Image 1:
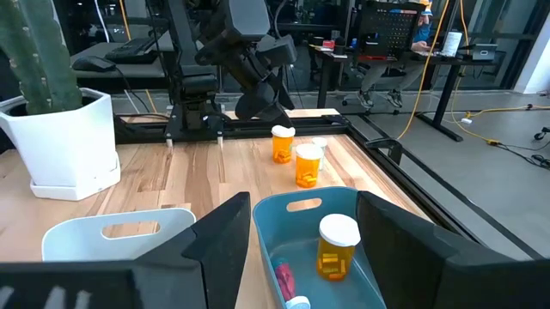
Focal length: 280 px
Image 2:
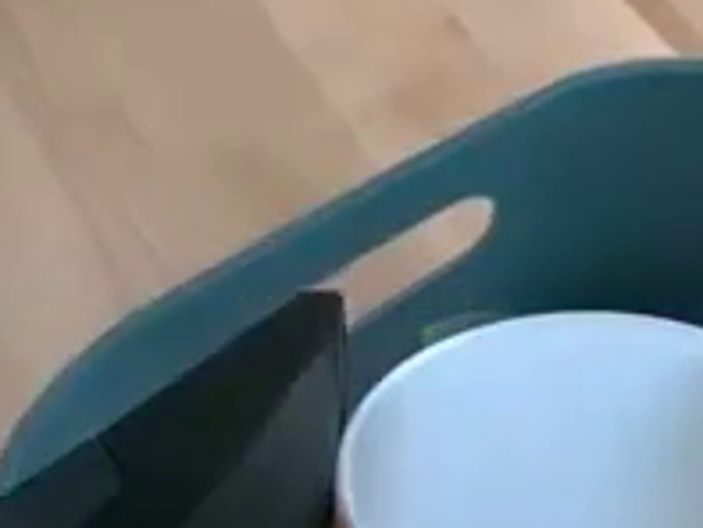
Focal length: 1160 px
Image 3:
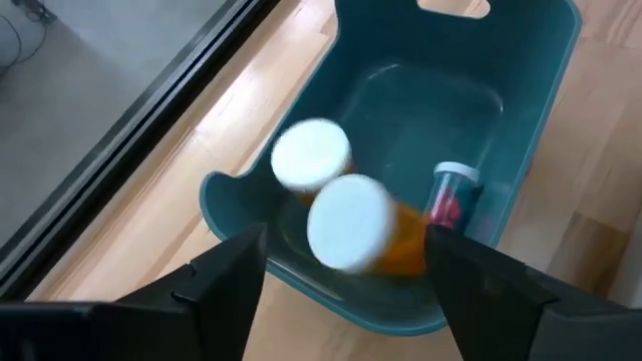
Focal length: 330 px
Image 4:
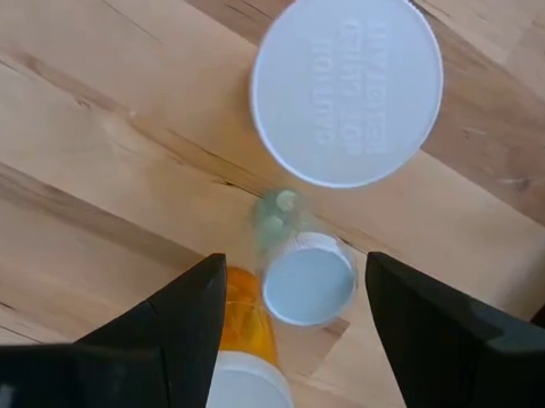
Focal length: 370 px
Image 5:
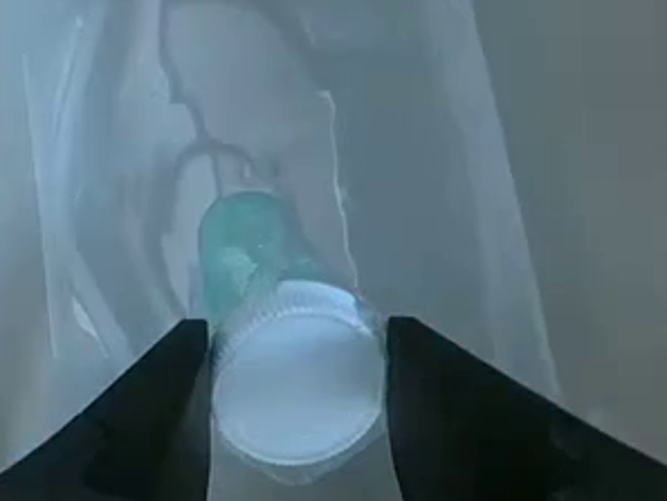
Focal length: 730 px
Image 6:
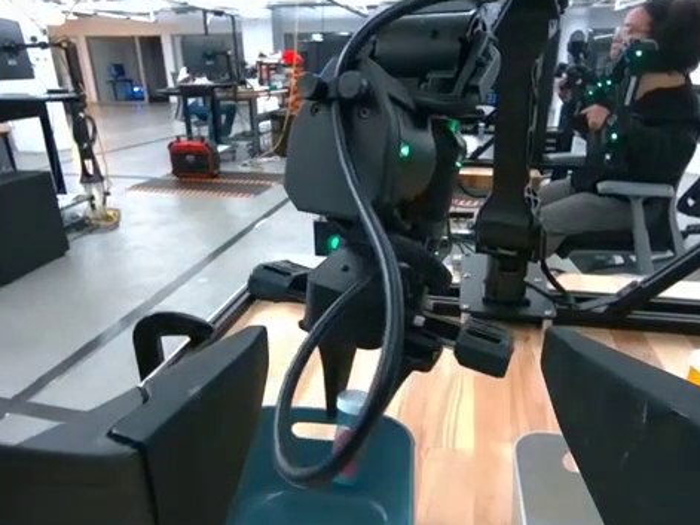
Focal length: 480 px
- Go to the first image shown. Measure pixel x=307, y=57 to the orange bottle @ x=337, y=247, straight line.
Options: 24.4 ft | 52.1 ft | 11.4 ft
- 11.4 ft
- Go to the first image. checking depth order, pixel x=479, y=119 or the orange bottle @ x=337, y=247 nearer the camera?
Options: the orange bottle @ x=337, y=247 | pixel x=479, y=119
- the orange bottle @ x=337, y=247
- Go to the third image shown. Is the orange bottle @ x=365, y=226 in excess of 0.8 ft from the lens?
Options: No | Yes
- No
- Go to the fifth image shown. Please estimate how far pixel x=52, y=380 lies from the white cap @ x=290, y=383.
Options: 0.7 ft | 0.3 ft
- 0.3 ft
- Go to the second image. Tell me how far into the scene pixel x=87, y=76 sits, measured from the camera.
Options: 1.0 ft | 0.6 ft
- 1.0 ft
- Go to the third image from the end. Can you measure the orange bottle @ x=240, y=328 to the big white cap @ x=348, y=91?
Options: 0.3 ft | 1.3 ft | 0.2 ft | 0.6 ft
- 0.3 ft
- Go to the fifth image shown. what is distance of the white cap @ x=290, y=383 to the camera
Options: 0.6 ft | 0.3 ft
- 0.3 ft
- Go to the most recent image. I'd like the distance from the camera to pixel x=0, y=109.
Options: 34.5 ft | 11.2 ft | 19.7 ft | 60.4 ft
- 11.2 ft
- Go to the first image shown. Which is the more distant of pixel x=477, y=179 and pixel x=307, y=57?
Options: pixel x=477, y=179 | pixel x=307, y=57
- pixel x=307, y=57
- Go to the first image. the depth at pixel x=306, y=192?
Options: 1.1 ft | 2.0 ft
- 1.1 ft
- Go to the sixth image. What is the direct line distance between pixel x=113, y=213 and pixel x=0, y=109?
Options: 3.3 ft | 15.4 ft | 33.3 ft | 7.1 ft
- 3.3 ft
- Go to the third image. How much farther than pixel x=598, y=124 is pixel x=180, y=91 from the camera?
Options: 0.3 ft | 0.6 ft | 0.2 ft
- 0.3 ft
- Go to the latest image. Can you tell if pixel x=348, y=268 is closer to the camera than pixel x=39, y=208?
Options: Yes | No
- Yes
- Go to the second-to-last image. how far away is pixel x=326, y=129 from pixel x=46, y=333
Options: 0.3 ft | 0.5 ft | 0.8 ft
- 0.3 ft
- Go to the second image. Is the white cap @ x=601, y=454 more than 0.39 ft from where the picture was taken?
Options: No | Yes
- No
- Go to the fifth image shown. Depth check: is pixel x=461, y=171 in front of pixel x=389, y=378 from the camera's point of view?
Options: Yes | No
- No
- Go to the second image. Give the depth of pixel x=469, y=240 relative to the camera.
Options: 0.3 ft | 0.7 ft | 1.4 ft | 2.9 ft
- 0.7 ft
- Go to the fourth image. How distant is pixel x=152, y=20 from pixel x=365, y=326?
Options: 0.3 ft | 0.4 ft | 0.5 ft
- 0.5 ft
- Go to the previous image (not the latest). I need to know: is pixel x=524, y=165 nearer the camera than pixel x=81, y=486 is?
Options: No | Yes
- No
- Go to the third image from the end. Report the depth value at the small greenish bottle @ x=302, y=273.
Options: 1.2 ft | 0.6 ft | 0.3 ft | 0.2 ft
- 0.3 ft
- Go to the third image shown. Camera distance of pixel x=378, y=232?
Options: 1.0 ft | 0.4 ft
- 0.4 ft
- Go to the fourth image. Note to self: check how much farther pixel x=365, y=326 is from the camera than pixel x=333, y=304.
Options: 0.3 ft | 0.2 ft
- 0.3 ft
